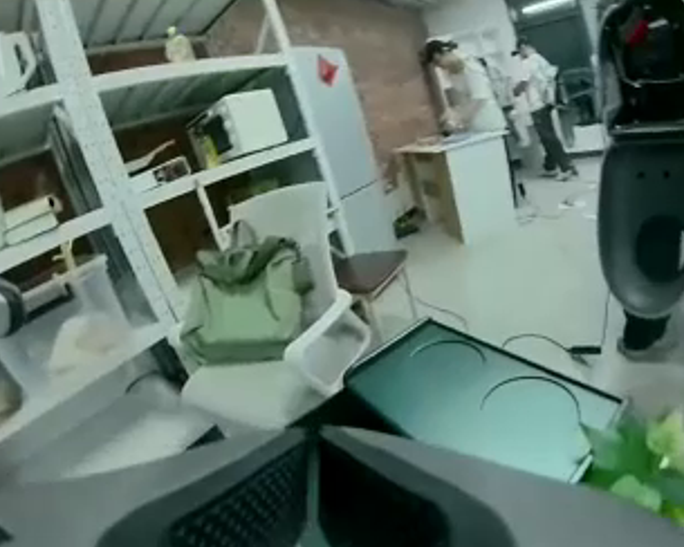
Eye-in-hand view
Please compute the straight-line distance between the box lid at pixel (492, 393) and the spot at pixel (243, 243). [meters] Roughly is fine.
Approximately 1.01m

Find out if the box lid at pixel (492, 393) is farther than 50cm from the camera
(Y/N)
N

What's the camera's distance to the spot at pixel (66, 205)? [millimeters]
Approximately 1247mm

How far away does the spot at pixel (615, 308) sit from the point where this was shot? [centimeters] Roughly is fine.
Approximately 133cm

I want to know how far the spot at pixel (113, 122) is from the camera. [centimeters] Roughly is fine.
Approximately 131cm

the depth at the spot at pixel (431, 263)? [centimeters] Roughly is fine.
Approximately 233cm

